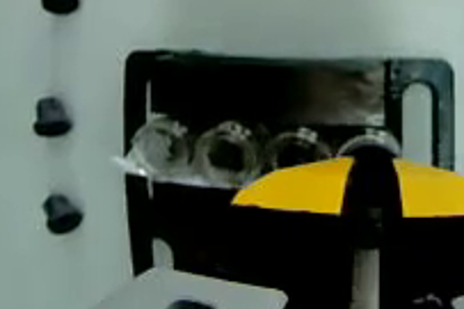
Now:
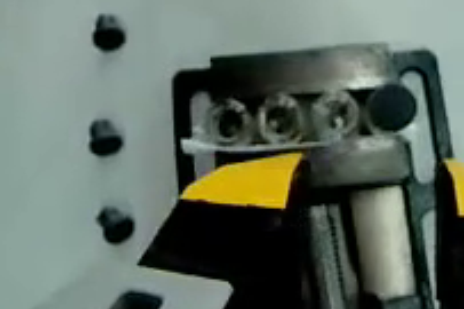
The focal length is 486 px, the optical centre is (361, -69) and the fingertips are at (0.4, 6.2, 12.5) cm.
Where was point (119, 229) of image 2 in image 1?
[66, 219]
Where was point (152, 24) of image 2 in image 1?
out of view
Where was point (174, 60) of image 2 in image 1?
[130, 37]
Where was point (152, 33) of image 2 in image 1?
out of view
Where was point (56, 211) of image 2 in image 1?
[2, 197]
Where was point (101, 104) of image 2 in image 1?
[51, 77]
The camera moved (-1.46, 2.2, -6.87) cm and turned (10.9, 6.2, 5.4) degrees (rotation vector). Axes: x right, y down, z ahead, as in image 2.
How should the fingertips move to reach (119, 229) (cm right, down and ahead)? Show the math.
Match in image 1: (66, 219)
Lens distortion: too large to triangulate
Estimated depth ≈ 18.4 cm
Right of the camera ≈ -11.9 cm
Down from the camera ≈ 14.6 cm
Offset = (right, down, depth) - fingertips = (-11.9, 14.6, 18.4) - (0.4, 6.2, 12.5) = (-12.3, 8.4, 5.9) cm
Between the fingers? no
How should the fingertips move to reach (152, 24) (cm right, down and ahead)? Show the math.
Match in image 1: out of view, so can't triangulate
Estimated depth ≈ 24.3 cm
Right of the camera ≈ -11.3 cm
Down from the camera ≈ 5.0 cm
Offset = (right, down, depth) - fingertips = (-11.3, 5.0, 24.3) - (0.4, 6.2, 12.5) = (-11.7, -1.2, 11.8) cm
Between the fingers? no
